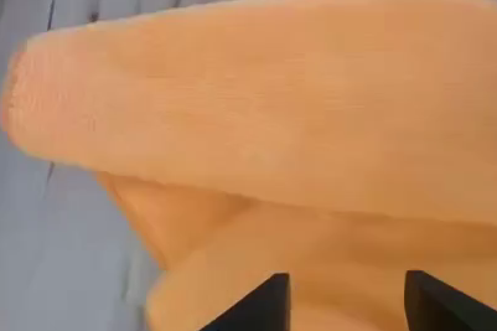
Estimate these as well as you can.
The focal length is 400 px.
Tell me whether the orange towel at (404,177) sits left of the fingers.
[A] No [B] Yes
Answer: [A]
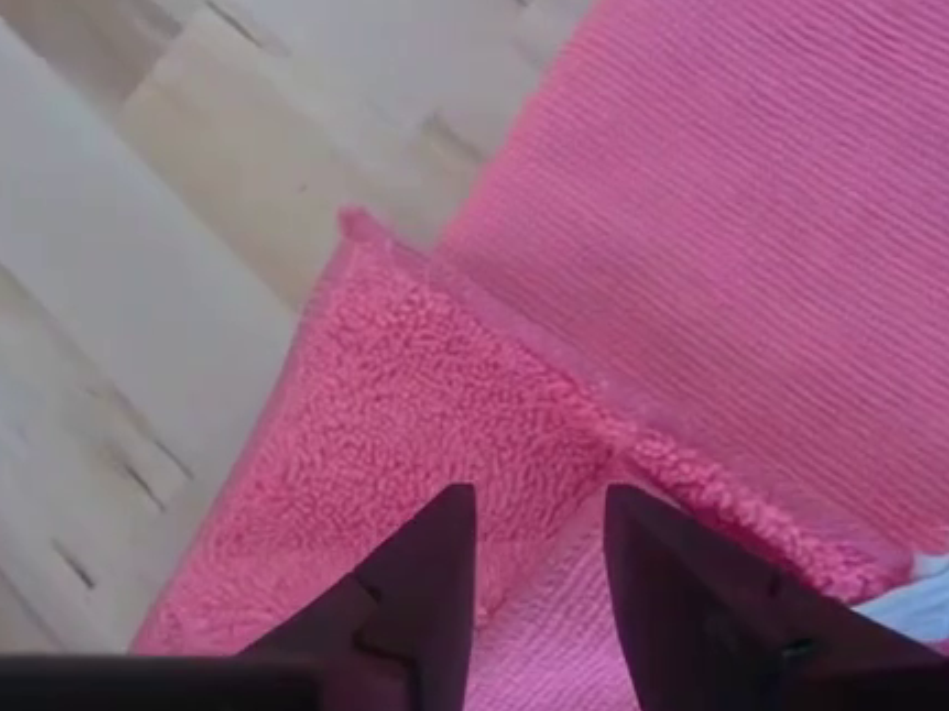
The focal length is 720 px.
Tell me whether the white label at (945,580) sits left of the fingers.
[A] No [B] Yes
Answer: [A]
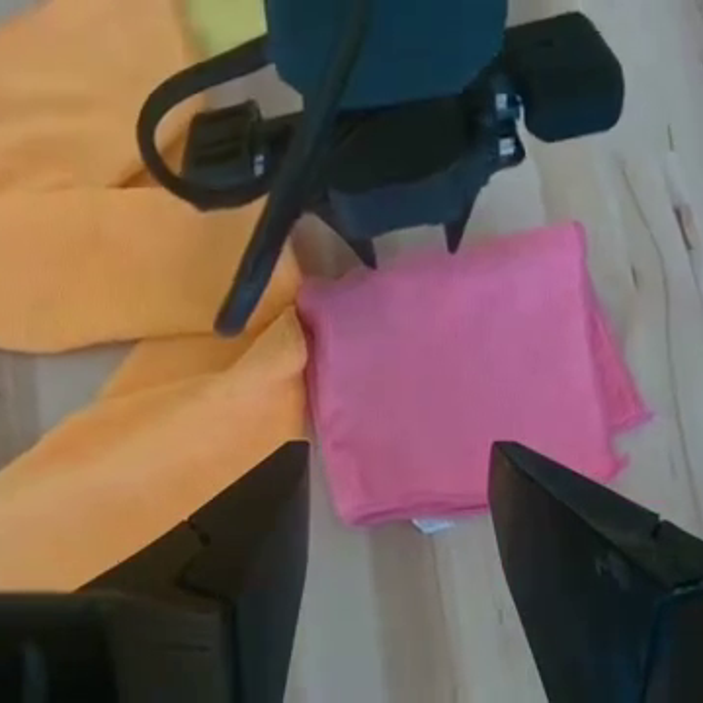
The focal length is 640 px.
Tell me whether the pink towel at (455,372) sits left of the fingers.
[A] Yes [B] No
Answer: [B]
